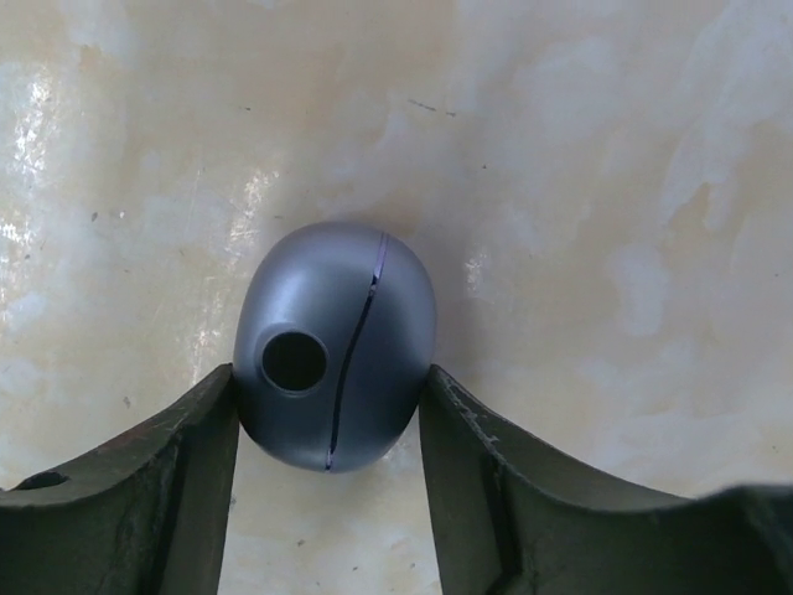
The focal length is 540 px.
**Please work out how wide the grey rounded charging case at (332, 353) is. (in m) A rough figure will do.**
0.05m

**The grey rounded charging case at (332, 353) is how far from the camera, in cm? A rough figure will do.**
12cm

